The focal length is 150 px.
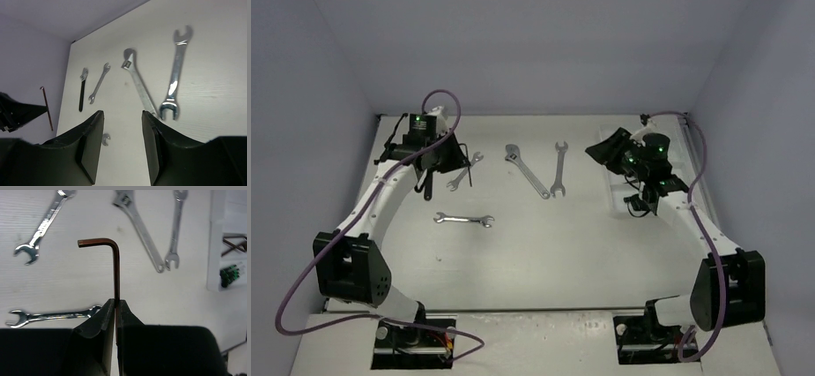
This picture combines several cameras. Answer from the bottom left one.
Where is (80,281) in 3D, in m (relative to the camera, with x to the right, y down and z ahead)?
(-0.086, -0.009, 0.310)

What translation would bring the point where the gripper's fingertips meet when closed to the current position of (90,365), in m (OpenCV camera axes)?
(-0.008, 0.017, -0.085)

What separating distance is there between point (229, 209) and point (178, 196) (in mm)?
224

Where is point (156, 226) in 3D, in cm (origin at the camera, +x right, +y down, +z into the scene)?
(8.6, -14.5, 37.2)

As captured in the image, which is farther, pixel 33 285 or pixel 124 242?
pixel 124 242

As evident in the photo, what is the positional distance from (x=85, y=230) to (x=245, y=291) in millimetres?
666

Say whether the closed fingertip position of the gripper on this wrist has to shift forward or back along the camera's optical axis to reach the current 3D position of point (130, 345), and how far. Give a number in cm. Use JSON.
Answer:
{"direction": "back", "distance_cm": 10.8}

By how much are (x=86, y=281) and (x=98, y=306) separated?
62 millimetres

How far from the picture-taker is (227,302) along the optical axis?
561 millimetres

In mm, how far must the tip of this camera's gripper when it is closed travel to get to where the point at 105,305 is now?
25

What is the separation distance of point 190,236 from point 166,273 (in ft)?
0.442

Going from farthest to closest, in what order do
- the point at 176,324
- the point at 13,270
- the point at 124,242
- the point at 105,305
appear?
the point at 176,324, the point at 124,242, the point at 13,270, the point at 105,305

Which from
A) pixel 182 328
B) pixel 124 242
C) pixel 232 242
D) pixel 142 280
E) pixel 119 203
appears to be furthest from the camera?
pixel 232 242

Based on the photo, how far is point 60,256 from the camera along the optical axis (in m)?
0.287

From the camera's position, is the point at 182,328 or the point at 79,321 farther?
the point at 79,321

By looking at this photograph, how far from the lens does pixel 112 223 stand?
12.69 inches

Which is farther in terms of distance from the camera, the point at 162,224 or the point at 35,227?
the point at 162,224

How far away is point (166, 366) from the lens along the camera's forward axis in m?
0.029

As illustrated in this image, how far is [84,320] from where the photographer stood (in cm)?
32.5

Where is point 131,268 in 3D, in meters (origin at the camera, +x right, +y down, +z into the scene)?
(0.022, -0.039, 0.359)

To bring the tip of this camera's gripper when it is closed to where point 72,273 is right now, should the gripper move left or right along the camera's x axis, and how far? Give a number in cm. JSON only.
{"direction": "left", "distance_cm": 9.4}

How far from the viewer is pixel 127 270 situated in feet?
1.164

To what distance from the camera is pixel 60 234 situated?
28.2 centimetres

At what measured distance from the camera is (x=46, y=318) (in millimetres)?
292

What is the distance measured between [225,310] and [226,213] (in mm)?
339

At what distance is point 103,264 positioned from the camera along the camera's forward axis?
327 mm

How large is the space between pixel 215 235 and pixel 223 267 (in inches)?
5.20
